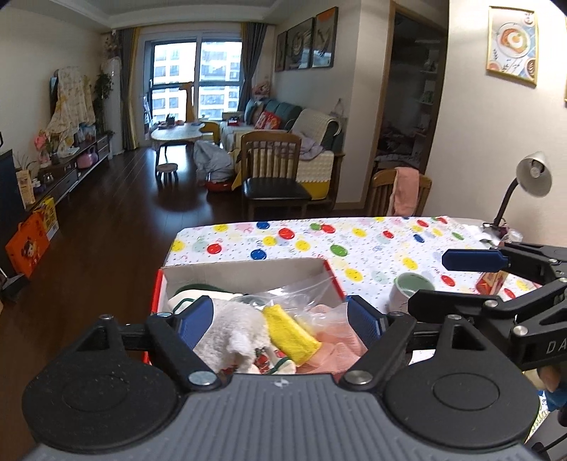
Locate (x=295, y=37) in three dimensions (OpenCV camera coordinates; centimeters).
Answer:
(19.5, -269.5, 285.8)

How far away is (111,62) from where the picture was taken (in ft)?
9.759

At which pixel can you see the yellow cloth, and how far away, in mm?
[292, 333], 323 mm

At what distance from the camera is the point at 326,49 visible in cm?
221.2

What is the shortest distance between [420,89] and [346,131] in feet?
6.592

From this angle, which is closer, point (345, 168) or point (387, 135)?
point (345, 168)

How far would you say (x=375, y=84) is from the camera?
6.406ft

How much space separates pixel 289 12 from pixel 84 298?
13.771 ft

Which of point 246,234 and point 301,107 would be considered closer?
point 246,234

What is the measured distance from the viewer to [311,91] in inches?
106.68

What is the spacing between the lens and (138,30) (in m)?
3.028

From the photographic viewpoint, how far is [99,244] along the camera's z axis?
175.1 centimetres

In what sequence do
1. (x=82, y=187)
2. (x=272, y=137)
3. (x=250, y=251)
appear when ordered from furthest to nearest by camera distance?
(x=82, y=187) → (x=272, y=137) → (x=250, y=251)

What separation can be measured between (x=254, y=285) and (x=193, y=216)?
1.949 m

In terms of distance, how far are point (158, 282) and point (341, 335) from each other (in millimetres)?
272

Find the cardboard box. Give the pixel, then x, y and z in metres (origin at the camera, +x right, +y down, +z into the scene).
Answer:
[245, 271], at (-0.058, 0.057, 0.426)

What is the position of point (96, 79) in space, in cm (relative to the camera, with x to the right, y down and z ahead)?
(-295.8, -252.9, 293.4)

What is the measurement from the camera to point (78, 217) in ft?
6.666

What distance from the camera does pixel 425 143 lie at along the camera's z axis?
8.824ft
